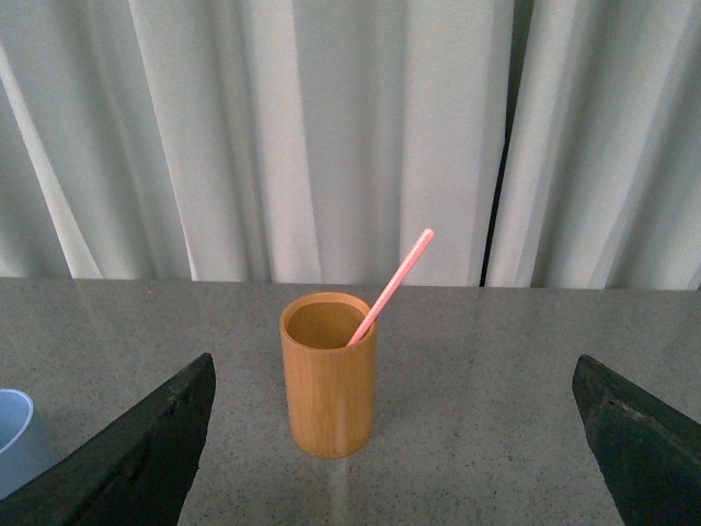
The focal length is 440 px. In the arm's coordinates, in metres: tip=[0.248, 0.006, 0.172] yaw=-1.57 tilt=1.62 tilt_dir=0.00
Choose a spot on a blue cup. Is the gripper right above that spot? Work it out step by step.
Blue cup: at (27, 455)
Spot straight below the gripper: below the image
Error right in the image ~ -0.239 m
Error up in the image ~ 0.129 m
Image right, in the arm's axes = (cos(yaw), sin(yaw)) = (cos(-1.57), sin(-1.57)) = (0.001, -1.000)
Image up, in the arm's axes = (-sin(yaw), cos(yaw)) = (1.000, 0.001)
Move = error right * image right + error up * image up = -0.239 * (0.001, -1.000) + 0.129 * (1.000, 0.001) = (0.129, 0.239) m
Goal = tip + move = (0.248, 0.006) + (0.129, 0.239) = (0.377, 0.245) m
Length of the move = sqrt(0.129**2 + 0.239**2) = 0.272 m
Lined up (within 0.02 m)? 0.272 >= 0.02, so no
